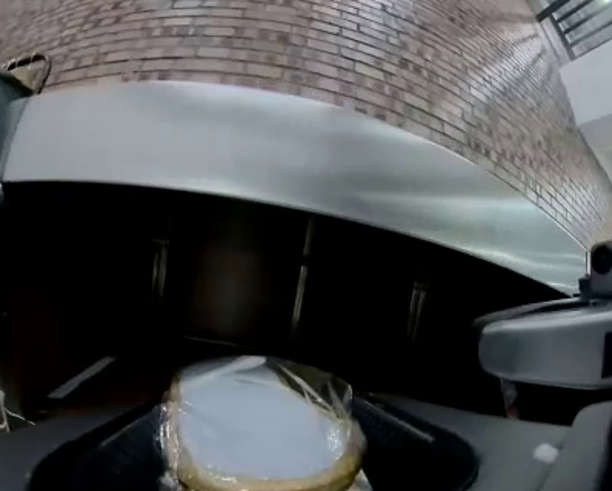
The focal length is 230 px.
is pixel (272, 143) closer than 3 in to the camera
no
is pixel (254, 251) closer than 53 in to the camera
yes
is pixel (271, 163) closer than 9 in to the camera
yes
is pixel (73, 122) closer than 2 in to the camera
no
is pixel (285, 86) closer than 60 in to the camera
yes
is pixel (171, 97) closer than 8 in to the camera
yes
Estimate the distance from the camera to pixel (194, 76). Answer in inches.
25.4 in
